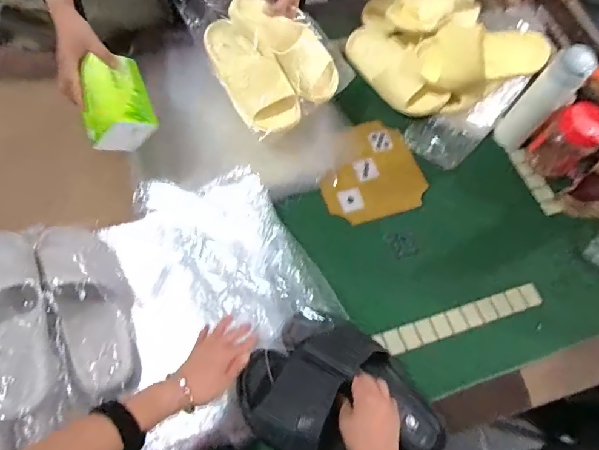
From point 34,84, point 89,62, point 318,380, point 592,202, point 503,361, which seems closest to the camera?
point 318,380

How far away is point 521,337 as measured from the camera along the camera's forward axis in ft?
2.52

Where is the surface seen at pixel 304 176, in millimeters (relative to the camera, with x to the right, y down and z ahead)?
(9, -95, 823)

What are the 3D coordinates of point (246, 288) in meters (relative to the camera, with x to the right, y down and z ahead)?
(-0.089, 0.106, 0.702)

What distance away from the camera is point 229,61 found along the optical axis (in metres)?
0.77

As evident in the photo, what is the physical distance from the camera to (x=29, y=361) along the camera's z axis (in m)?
0.56

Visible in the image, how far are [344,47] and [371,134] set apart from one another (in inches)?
8.85

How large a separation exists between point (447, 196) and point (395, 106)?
0.23 meters

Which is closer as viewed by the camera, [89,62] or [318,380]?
[318,380]

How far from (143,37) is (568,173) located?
96.4 centimetres

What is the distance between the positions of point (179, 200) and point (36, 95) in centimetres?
53.7

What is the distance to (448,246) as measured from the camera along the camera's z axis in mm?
820

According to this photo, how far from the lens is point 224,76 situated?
0.78 metres

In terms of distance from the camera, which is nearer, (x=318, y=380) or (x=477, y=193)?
(x=318, y=380)

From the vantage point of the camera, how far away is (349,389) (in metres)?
0.56

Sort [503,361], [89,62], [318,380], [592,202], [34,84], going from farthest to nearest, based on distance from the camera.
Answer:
[34,84], [592,202], [503,361], [89,62], [318,380]

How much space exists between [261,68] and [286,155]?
0.16m

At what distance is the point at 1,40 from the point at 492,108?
1111mm

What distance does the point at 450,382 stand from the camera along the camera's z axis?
718 millimetres

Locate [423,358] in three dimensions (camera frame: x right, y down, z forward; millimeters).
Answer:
(211, 227, 737)

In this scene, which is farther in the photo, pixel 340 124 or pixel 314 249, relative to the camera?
pixel 340 124

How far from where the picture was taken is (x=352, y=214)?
2.722 ft

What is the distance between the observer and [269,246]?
748mm
